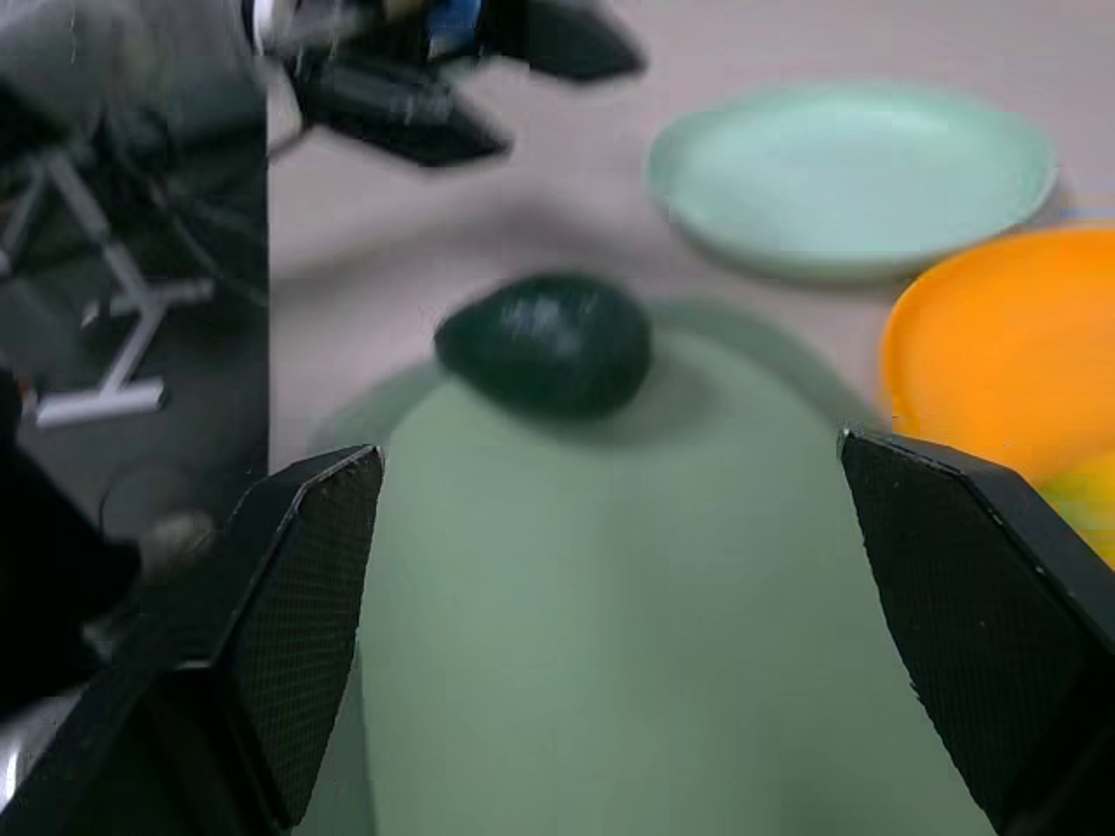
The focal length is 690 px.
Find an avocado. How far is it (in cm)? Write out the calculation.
Location: (544, 342)
Opposite edges: (434, 346), (652, 346)
Span in the image = 652 - 434 = 218 px
Real span: about 7.9 cm
Depth = focal length * real span / span in the image = 690 * 7.9 / 218 = 25.0 cm
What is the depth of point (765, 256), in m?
0.299
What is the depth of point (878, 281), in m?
0.285
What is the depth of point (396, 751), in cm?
17.5
